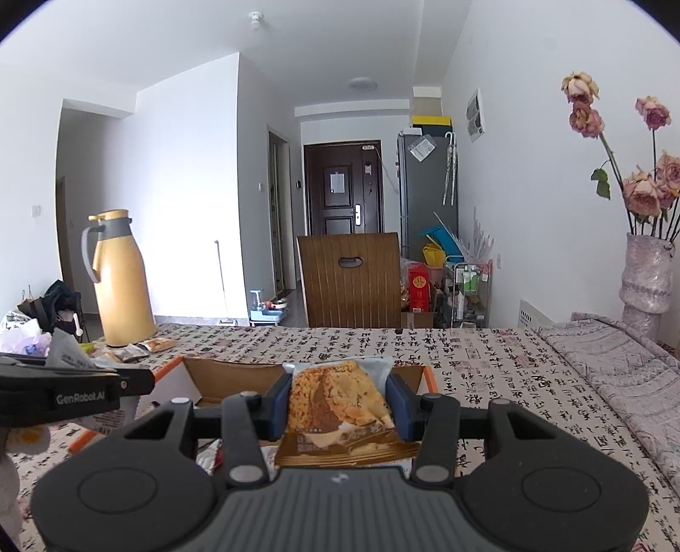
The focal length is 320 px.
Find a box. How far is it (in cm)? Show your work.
Location: (419, 274)
Edge pixels: (418, 264), (419, 312)
Apparent size = √((419 - 418)² + (312 - 264)²) = 48 px
Actual size ≈ 29.9 cm
Depth = focal length × actual size / apparent size = 320 × 29.9 / 48 = 199.3 cm
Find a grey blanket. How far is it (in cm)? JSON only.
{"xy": [605, 342], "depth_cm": 46.2}
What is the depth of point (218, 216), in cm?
263.6
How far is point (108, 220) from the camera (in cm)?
54.6
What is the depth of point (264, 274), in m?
3.312
